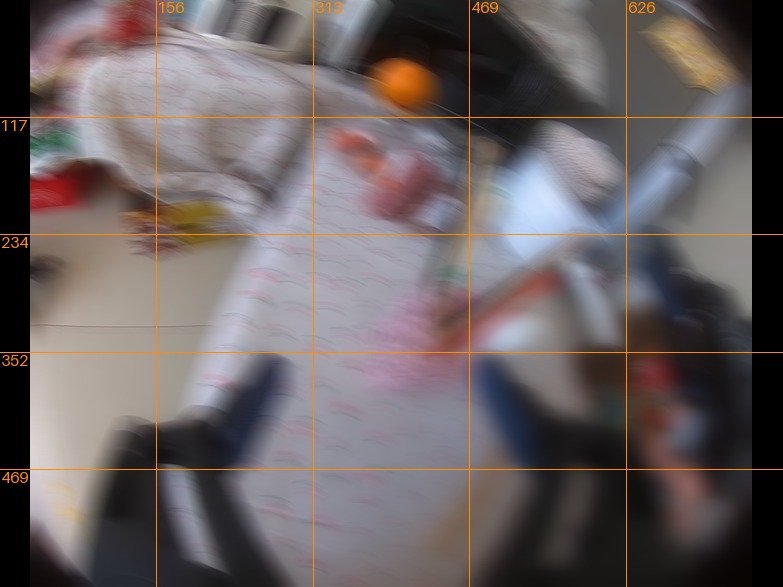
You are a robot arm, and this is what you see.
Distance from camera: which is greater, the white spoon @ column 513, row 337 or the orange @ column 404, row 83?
the orange

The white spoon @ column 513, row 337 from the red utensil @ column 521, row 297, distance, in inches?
approximately 1.3 in

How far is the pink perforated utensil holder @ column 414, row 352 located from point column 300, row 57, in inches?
approximately 21.6 in

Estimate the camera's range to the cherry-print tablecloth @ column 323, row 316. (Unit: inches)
approximately 10.7 in

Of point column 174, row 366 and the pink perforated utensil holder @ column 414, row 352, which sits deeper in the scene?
point column 174, row 366

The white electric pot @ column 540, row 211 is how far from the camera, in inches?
approximately 16.7 in

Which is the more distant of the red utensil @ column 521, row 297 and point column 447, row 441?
point column 447, row 441

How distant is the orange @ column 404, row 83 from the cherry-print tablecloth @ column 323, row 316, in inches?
approximately 12.3 in

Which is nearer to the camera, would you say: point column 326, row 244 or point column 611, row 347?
point column 326, row 244

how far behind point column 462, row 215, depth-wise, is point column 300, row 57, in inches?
approximately 7.7 in

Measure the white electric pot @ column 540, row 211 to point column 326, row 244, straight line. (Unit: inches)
approximately 14.7 in

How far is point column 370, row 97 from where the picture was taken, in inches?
approximately 13.9 in

